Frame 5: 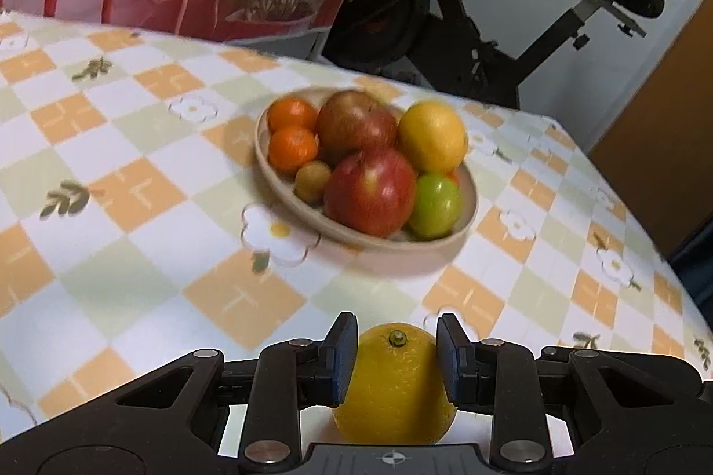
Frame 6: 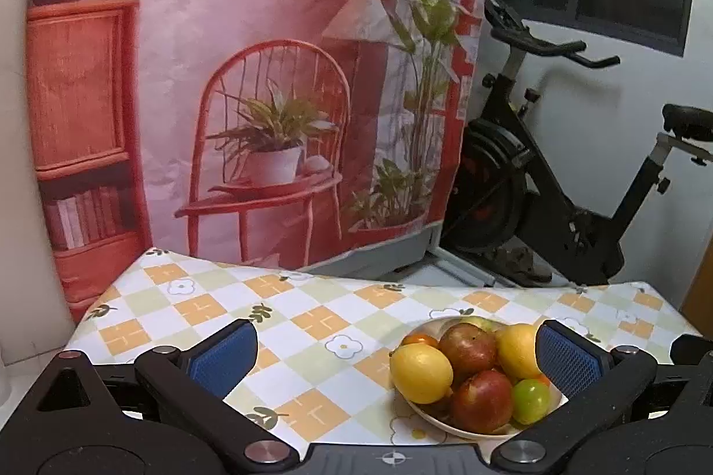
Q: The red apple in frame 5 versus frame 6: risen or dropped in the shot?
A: risen
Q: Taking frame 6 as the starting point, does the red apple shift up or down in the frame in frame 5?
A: up
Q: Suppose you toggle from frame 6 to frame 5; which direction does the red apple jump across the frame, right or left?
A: left
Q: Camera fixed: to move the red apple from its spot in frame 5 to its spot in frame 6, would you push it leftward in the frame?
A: no
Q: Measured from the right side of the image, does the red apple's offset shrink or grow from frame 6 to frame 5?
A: grow
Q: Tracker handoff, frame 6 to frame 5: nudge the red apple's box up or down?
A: up
